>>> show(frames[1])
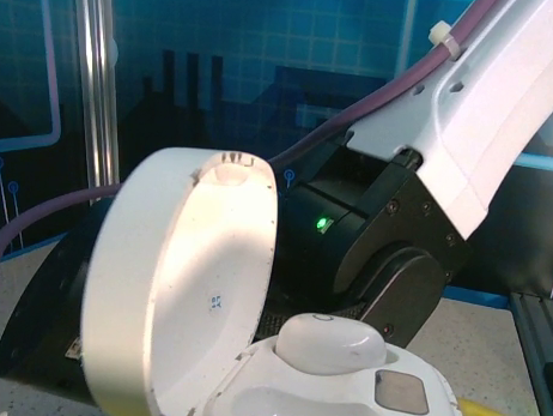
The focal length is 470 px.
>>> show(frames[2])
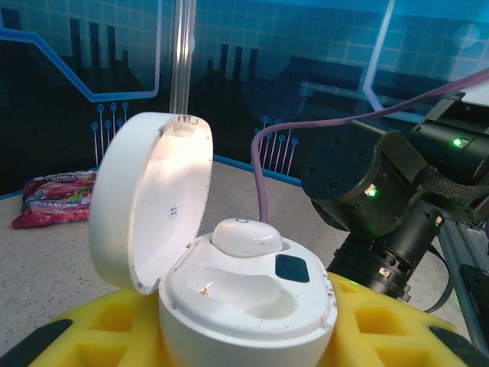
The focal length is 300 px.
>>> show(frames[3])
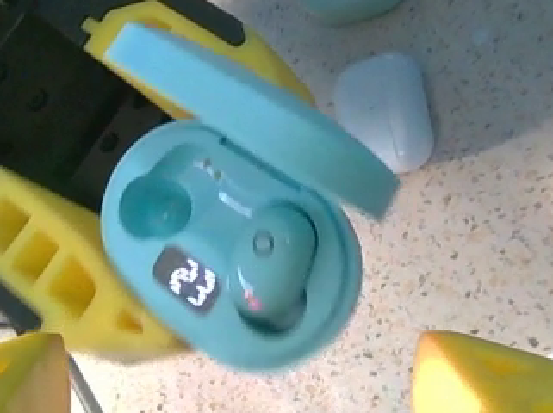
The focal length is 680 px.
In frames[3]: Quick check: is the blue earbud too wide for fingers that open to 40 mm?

No.

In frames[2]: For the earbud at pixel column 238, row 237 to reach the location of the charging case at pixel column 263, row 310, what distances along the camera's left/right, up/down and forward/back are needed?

5 mm right, 11 mm down and 20 mm back.

